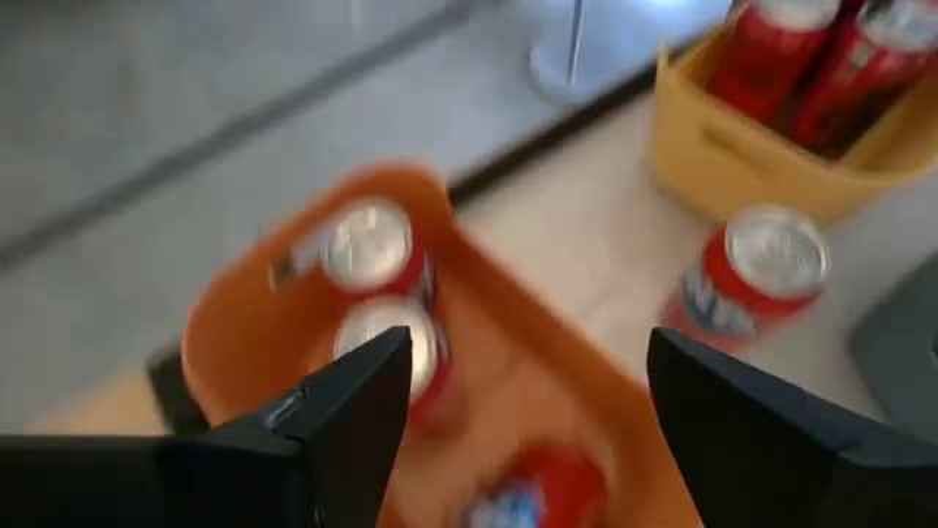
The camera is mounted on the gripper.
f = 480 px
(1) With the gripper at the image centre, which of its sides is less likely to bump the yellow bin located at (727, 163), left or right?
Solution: left
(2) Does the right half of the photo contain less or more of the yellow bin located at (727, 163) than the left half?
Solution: more
